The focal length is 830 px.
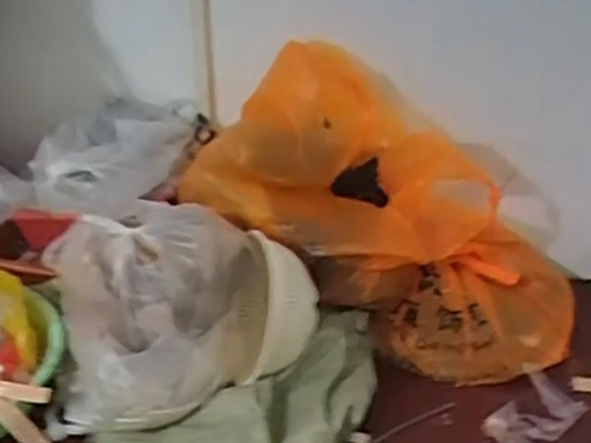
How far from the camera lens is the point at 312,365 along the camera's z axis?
4.015ft

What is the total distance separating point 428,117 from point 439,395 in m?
0.465

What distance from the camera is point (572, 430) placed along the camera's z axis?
3.992ft

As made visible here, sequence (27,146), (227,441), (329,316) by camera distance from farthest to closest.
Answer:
1. (27,146)
2. (329,316)
3. (227,441)

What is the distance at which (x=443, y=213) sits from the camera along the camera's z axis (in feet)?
4.490

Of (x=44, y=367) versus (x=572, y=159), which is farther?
(x=572, y=159)

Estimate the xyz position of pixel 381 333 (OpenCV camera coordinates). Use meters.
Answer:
(0.140, 0.182, 1.347)

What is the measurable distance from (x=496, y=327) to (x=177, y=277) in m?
0.557

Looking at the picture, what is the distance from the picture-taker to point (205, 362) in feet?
3.918

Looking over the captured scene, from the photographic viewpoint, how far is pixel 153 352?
1.167 m

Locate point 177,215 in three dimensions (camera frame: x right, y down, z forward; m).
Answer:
(-0.167, -0.009, 1.182)

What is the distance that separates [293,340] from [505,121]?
1.691 ft

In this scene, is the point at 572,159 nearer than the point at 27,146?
Yes

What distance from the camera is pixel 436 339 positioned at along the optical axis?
1.357 m

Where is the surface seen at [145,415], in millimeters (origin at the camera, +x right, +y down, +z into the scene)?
(-207, 268, 1152)

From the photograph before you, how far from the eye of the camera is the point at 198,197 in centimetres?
130.0

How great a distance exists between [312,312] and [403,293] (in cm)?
20.6

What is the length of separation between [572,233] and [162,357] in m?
0.749

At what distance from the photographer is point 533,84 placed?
137.9 cm

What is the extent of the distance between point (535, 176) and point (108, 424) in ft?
2.623

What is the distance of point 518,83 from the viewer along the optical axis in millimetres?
1383

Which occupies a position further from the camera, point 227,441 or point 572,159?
point 572,159

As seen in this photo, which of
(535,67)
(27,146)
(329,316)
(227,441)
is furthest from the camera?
(27,146)
